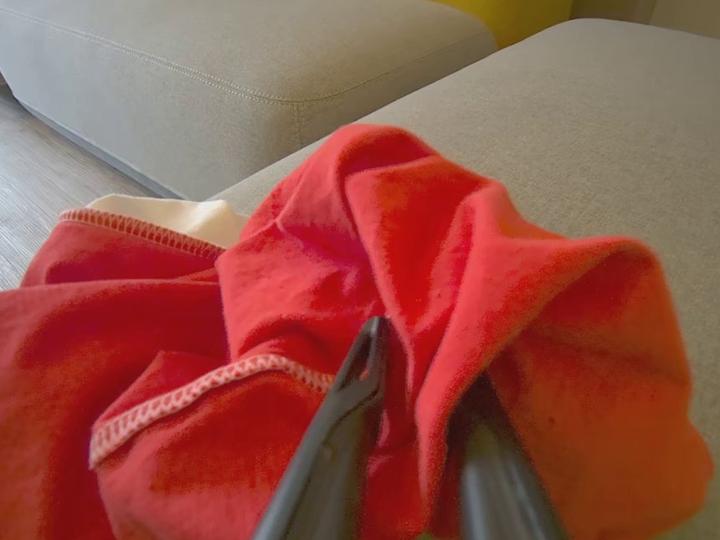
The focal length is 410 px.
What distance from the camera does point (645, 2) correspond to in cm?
75.2

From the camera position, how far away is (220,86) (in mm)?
485

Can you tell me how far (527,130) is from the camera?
1.046 ft

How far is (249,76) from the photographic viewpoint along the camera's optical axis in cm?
48.5

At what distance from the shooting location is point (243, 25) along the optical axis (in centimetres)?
59.3

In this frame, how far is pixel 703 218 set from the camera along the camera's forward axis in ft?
0.773

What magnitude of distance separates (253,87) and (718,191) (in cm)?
44.6

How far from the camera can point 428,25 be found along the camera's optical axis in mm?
574

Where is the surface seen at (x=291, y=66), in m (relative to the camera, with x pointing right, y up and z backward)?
(-0.079, 0.237, -0.490)

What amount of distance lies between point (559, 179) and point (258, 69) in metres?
0.378

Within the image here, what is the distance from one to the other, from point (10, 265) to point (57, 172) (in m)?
0.315

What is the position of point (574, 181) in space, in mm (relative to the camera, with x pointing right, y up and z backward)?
(148, 61, -271)

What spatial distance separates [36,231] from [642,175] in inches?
40.11

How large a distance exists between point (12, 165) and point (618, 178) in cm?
129.1

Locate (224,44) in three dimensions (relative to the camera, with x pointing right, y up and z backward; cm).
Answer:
(-17.4, 29.2, -55.0)

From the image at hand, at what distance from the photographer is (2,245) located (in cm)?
84.6

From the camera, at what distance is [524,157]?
292mm
